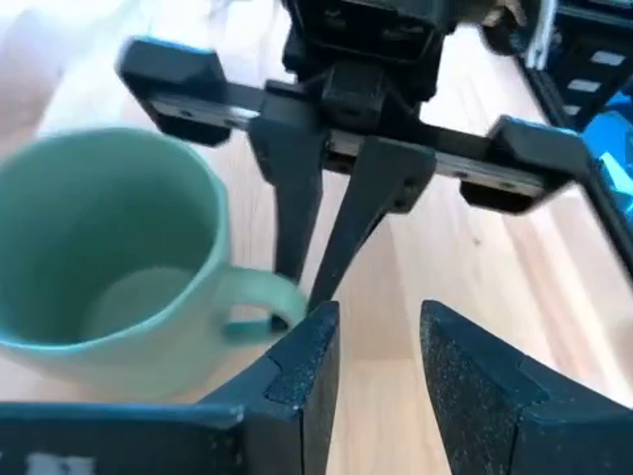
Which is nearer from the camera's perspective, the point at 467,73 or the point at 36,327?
the point at 36,327

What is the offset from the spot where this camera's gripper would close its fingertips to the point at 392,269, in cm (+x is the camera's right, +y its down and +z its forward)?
(3.4, 0.1, 16.7)

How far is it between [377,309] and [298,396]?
20.2 centimetres

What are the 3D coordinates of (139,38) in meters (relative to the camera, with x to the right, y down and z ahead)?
(-0.068, -0.077, 0.168)

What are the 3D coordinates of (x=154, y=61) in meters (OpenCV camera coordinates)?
(-0.061, -0.067, 0.166)

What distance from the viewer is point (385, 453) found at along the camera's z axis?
0.21m

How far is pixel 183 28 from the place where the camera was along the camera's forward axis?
386 millimetres

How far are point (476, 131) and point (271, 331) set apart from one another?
0.972 feet

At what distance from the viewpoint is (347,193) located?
168 millimetres

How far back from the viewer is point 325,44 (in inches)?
6.41

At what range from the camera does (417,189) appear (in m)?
0.17

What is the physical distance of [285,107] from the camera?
0.553ft

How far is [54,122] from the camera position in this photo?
0.29 metres

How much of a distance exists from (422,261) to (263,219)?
0.11 m

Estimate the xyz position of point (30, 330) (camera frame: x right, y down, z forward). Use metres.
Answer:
(-0.100, 0.033, 0.154)

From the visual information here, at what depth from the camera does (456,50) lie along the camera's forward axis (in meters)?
0.46

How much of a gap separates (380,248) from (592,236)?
0.610 ft

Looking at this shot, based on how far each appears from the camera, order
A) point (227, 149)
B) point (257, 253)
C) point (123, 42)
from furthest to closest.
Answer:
point (123, 42)
point (227, 149)
point (257, 253)

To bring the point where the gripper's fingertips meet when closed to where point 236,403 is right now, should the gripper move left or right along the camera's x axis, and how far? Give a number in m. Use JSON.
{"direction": "left", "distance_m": 0.027}

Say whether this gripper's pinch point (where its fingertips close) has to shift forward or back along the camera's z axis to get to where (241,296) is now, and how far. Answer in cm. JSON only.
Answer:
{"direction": "forward", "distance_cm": 4.5}

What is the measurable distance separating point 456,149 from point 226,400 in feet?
0.48

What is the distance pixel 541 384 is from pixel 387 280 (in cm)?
20.9

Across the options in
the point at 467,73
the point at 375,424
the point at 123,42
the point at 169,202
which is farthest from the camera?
the point at 467,73

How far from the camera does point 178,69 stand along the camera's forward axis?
16.5 cm

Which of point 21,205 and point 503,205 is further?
point 503,205

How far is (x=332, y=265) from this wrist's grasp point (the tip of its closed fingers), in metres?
0.06

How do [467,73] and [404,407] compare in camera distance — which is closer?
[404,407]
